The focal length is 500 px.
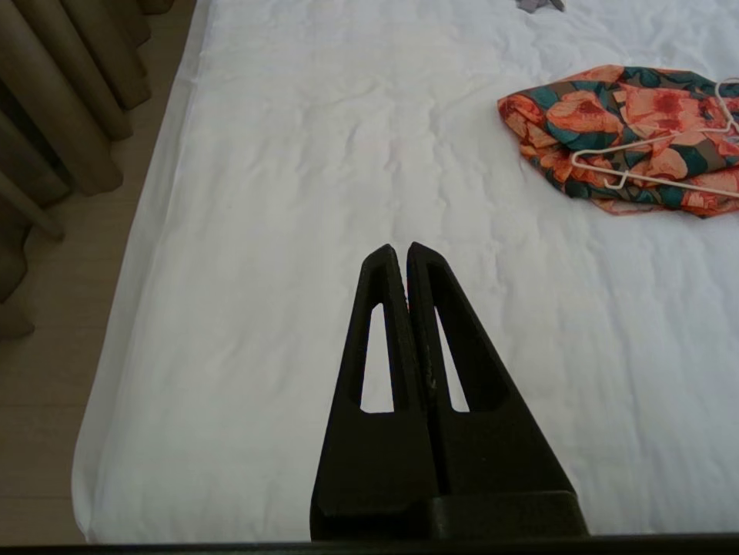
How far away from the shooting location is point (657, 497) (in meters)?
0.48

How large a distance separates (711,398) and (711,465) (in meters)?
0.07

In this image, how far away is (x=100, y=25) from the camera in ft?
4.56

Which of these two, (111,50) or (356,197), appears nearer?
(356,197)

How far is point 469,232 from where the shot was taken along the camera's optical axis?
63.1 centimetres

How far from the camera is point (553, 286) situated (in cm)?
59.1

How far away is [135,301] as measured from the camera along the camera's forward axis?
0.56 metres

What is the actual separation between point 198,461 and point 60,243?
1.19 metres

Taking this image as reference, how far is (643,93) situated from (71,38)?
1326 millimetres

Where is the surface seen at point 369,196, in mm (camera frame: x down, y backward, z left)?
(-106, -659, 0)

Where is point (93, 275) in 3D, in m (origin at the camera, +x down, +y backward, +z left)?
(-0.005, -1.326, 0.746)

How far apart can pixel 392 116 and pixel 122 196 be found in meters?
1.06

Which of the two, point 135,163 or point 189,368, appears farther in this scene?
point 135,163

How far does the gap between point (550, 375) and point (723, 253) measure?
11.05 inches

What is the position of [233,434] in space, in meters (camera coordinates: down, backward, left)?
(0.156, -0.489, 0.135)

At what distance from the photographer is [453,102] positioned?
764 millimetres

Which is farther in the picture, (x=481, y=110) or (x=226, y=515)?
(x=481, y=110)

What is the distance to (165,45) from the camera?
1.79m

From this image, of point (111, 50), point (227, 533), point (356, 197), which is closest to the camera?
point (227, 533)

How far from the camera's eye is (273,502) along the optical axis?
456 millimetres

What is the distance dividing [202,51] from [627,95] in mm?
665

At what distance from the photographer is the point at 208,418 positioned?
49.5cm

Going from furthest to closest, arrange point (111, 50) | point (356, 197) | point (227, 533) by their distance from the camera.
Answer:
point (111, 50) > point (356, 197) > point (227, 533)
